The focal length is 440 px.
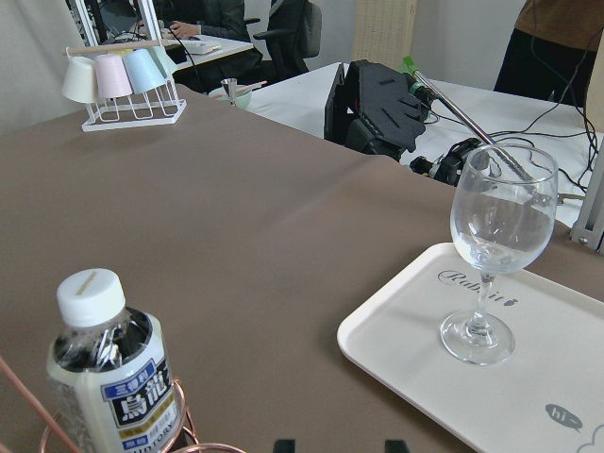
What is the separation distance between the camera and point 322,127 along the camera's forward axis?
118.0 cm

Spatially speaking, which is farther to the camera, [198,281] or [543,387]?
[198,281]

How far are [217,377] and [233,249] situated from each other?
0.21 meters

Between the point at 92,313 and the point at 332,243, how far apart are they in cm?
38.4

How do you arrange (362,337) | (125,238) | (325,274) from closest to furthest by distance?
(362,337) → (325,274) → (125,238)

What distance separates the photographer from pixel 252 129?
949 mm

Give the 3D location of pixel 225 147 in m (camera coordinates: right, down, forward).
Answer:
(-0.159, -0.158, 0.888)

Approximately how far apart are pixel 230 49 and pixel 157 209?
1630 millimetres

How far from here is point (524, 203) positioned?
0.31 meters

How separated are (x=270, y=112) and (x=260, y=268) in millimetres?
851

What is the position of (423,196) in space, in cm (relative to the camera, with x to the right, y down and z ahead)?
(18.3, -4.3, 66.6)

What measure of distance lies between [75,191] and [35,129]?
17.28 inches

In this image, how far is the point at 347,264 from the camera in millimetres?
553

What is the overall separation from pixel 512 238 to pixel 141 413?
28.7 cm

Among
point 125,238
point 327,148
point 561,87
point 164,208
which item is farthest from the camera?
point 561,87

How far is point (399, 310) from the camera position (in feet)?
1.58

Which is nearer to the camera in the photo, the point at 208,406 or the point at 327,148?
the point at 208,406

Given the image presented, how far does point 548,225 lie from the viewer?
33.0 centimetres

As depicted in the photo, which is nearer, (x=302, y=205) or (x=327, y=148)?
(x=302, y=205)

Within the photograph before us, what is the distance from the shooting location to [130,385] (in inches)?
10.12

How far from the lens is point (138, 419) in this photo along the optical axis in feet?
0.89

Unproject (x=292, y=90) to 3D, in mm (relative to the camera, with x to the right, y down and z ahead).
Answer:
(-37, -458, 1478)

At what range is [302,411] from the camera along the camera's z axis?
0.39 meters
